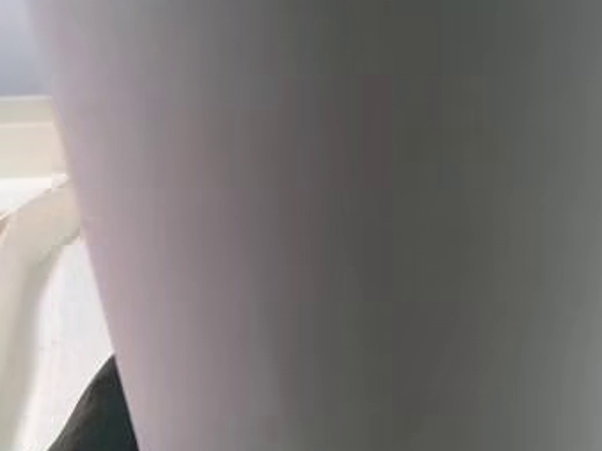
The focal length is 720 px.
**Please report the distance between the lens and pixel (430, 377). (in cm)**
5.5 cm.

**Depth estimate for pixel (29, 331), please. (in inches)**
12.0 in.

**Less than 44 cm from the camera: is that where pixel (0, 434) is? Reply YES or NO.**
YES.

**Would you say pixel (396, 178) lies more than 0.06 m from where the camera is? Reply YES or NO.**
NO.

